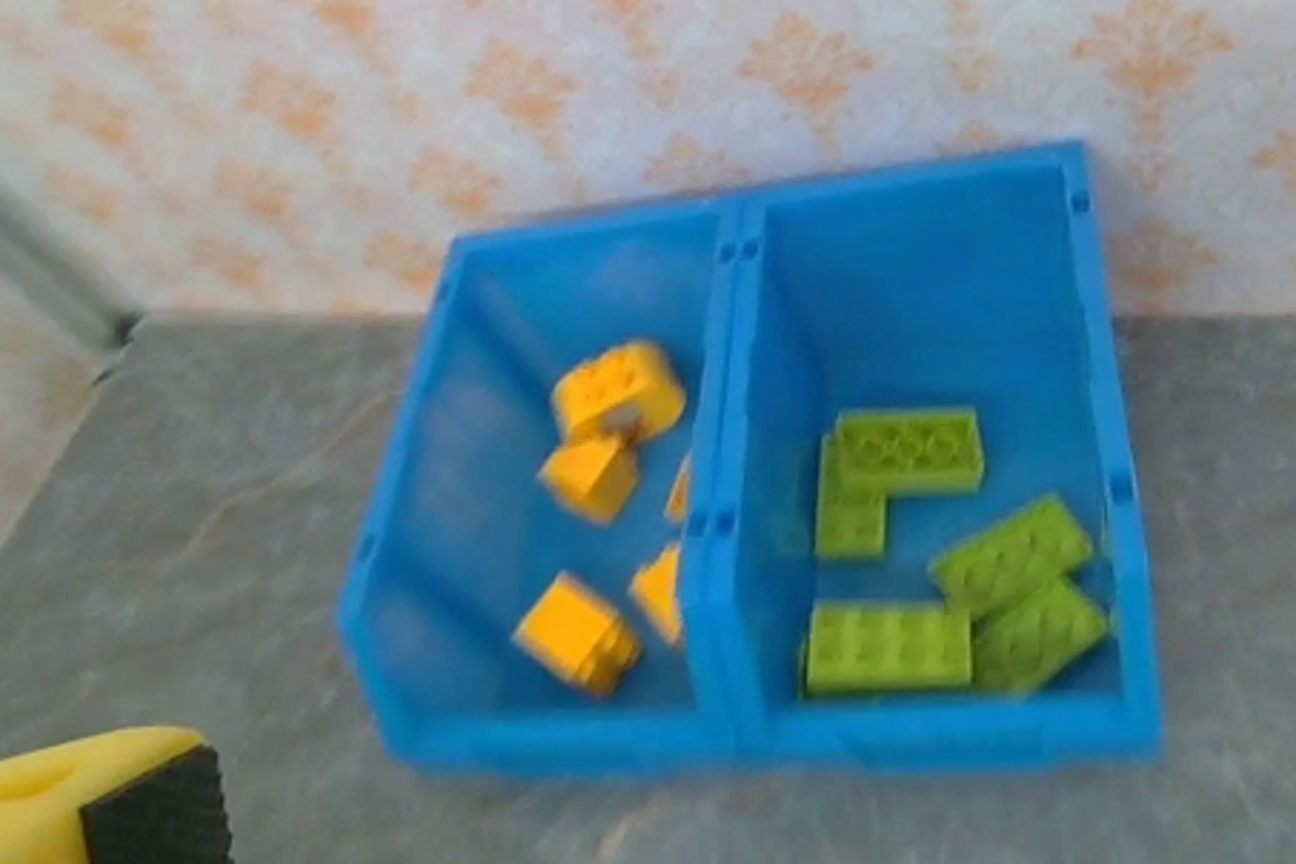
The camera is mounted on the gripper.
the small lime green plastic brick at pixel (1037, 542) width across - 0.032 metres
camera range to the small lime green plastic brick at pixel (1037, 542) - 0.481 metres
